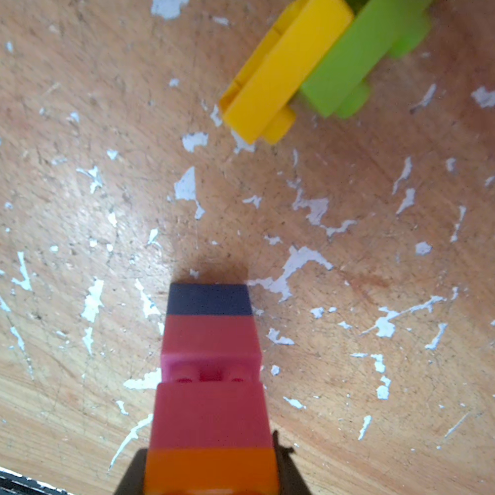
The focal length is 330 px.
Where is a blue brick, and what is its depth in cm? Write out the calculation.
Location: (209, 300)
Opposite edges: (168, 299), (250, 300)
Apparent size = sqrt((250 - 168)^2 + (300 - 299)^2) = 82 px
Actual size ≈ 3.1 cm
Depth = focal length * actual size / apparent size = 330 * 3.1 / 82 = 12.5 cm
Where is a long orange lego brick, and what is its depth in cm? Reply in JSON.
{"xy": [212, 480], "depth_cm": 7.3}
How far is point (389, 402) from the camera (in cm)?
17.2
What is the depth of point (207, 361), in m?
0.101
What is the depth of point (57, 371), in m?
0.155
